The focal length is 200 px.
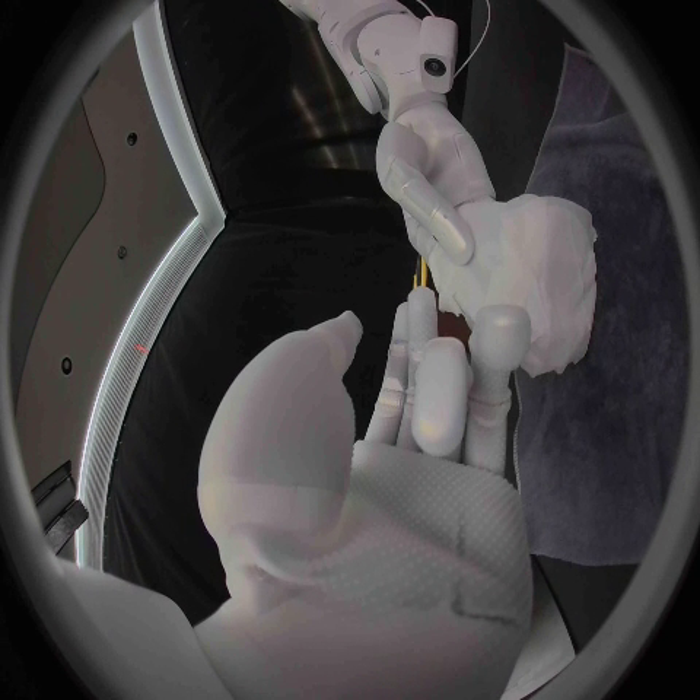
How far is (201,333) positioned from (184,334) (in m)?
0.141

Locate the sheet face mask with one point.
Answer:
[540,279]

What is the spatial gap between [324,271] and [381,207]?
472 mm

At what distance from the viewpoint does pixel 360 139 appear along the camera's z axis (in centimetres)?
76.6

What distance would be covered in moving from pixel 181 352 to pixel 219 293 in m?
0.320

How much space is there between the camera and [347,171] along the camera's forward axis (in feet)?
2.994

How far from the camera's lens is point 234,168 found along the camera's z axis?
0.963m

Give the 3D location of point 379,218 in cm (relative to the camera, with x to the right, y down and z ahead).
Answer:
(15.3, -58.4, 98.4)

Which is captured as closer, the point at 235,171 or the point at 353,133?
the point at 353,133

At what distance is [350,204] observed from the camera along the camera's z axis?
1.039 metres

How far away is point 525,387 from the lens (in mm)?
168

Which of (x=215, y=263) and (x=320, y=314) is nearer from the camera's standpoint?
(x=320, y=314)

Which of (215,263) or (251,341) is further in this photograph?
(215,263)

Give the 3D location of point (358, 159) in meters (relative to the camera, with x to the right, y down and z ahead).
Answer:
(0.033, -0.804, 0.853)

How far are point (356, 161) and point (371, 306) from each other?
2.160 feet

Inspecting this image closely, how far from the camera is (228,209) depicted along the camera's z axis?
4.007 ft

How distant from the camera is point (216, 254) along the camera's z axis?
1.071 meters

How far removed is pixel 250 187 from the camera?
106.2 cm
